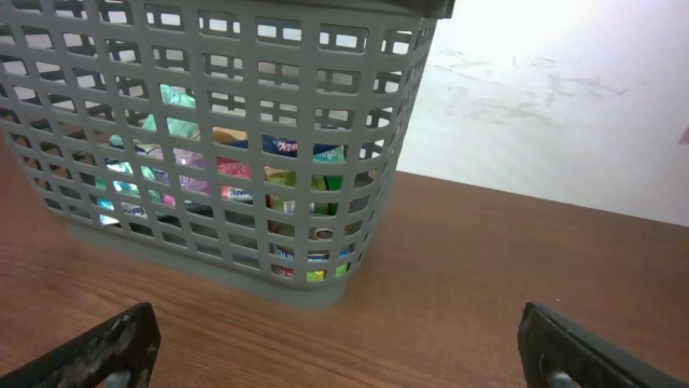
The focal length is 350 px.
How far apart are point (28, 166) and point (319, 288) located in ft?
0.995

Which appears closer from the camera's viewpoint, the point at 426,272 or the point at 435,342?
the point at 435,342

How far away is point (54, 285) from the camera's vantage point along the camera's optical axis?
32.6cm

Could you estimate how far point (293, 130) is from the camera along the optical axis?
21.7 cm

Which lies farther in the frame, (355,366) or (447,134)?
(447,134)

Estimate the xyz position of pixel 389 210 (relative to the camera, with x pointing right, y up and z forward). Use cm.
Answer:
(6.8, -2.5, 50.0)

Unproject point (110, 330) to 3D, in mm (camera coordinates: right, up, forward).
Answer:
(-49, -29, 74)

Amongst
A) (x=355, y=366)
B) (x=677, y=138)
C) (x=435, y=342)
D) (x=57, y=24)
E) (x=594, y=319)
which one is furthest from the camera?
(x=677, y=138)

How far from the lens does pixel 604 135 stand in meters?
0.516

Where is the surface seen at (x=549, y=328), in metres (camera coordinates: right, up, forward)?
(0.046, -0.030, 0.076)

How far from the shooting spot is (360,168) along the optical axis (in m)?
0.235

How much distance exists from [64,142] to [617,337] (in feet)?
1.722

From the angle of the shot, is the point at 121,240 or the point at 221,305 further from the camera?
the point at 121,240

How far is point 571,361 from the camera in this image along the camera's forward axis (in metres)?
0.070

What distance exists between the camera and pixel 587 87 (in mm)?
494

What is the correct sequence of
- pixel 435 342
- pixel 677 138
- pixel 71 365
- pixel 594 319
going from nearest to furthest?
1. pixel 71 365
2. pixel 435 342
3. pixel 594 319
4. pixel 677 138

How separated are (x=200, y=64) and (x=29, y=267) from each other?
301mm

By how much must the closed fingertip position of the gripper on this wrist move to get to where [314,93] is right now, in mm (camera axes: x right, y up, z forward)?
(-15, 92, 104)

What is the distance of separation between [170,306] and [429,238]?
302mm

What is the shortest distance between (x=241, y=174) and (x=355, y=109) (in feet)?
0.340

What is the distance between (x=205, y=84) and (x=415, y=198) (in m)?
0.388

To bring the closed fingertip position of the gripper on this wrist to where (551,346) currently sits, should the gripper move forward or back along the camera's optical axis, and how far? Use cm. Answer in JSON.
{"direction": "back", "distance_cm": 1.9}

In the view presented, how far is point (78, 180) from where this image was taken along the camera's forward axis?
30.9 centimetres

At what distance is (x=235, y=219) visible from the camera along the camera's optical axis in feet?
0.935

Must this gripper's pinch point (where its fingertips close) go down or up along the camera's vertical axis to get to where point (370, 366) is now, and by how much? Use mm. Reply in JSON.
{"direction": "down", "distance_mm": 106}

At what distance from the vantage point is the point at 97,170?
11.49 inches

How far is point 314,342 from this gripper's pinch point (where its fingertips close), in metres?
0.224
